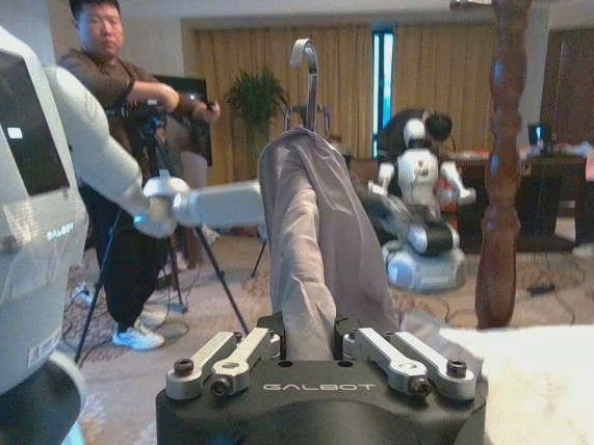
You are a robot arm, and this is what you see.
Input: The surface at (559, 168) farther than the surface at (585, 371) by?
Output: around 263 cm
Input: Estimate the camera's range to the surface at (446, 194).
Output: around 294 cm
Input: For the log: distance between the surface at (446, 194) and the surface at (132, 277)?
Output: around 216 cm
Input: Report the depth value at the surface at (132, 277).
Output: around 205 cm
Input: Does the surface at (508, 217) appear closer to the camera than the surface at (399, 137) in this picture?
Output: yep
